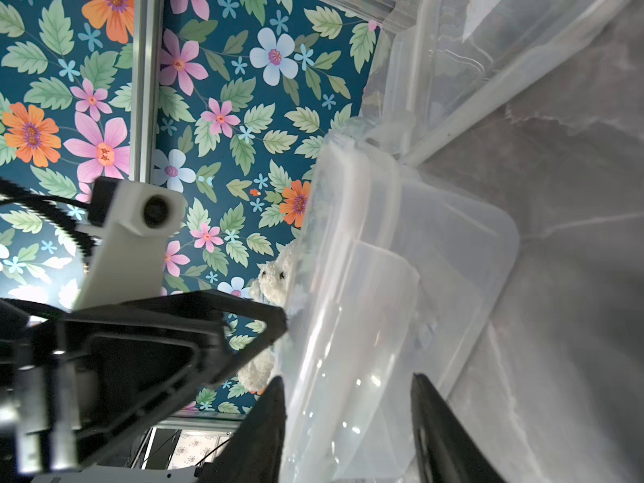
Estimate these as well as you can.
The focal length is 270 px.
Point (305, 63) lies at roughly 527 millimetres from the camera.
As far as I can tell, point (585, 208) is 86 millimetres from the camera.
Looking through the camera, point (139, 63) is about 485 millimetres away.
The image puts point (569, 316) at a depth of 86 millimetres.
